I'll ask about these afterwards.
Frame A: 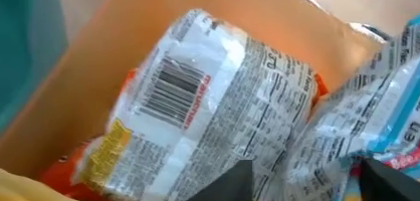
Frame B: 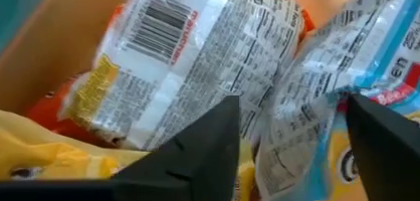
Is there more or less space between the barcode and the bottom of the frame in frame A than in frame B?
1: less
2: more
1
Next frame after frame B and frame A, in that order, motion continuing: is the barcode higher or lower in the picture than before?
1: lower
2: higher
1
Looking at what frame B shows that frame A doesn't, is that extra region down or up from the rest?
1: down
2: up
1
